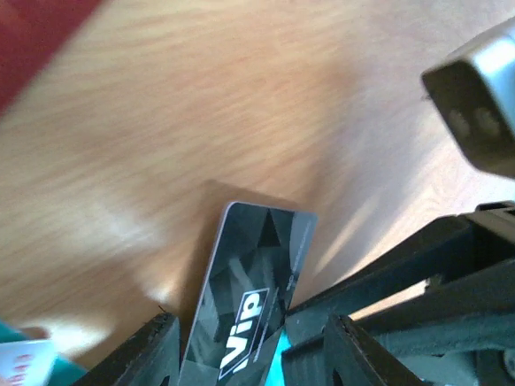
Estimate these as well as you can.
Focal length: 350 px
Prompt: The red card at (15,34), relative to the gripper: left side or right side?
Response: left

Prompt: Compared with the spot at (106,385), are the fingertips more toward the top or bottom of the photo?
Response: top

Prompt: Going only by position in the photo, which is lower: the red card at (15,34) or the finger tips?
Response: the finger tips

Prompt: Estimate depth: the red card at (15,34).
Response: ~5.5 cm

